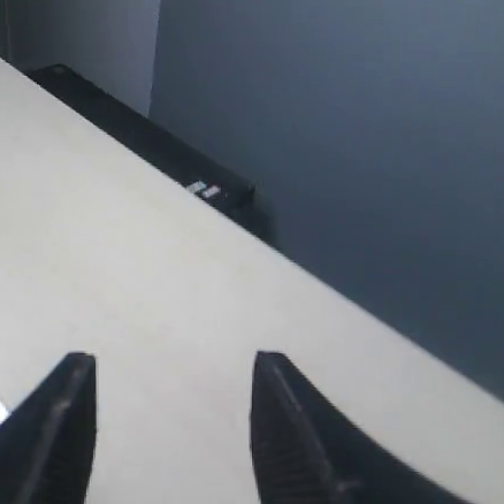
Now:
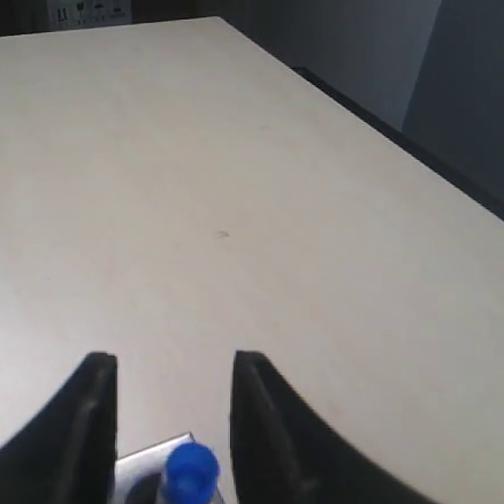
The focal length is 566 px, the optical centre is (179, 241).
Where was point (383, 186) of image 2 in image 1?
[108, 177]
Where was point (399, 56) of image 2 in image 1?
[135, 56]
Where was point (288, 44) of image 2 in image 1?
[45, 42]
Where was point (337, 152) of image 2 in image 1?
[75, 154]
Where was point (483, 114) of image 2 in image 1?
[199, 101]
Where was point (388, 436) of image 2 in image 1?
[106, 343]
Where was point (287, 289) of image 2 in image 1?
[39, 264]
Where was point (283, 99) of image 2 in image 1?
[30, 112]
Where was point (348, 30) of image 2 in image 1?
[92, 32]
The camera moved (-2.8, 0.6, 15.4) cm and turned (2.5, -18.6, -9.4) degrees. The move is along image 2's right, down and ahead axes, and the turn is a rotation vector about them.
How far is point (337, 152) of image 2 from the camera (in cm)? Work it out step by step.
In image 1: (75, 154)
Lens distortion: small
With the camera's turn undone = (75, 154) rotated by (-2.5, 18.6, 9.4) degrees = (273, 179)
Shift in x = 273 - 337 = -64 px
Pixels from centre = 273 - 179 = 94 px
Depth = (focal length · move right - pixels from centre · move ahead) / shift = (566 · (-2.8) - 94 · 15.4) / (-64) = (-1584.8 - 1447.6) / (-64) = -3032.4 / (-64) = 47.4 cm
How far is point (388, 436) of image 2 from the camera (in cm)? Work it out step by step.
In image 1: (106, 343)
Lens distortion: small
With the camera's turn undone = (106, 343) rotated by (-2.5, 18.6, 9.4) degrees = (273, 371)
Shift in x = 273 - 388 = -115 px
Pixels from centre = 273 - 179 = 94 px
Depth = (focal length · move right - pixels from centre · move ahead) / shift = (566 · (-2.8) - 94 · 15.4) / (-115) = (-1584.8 - 1447.6) / (-115) = -3032.4 / (-115) = 26.4 cm
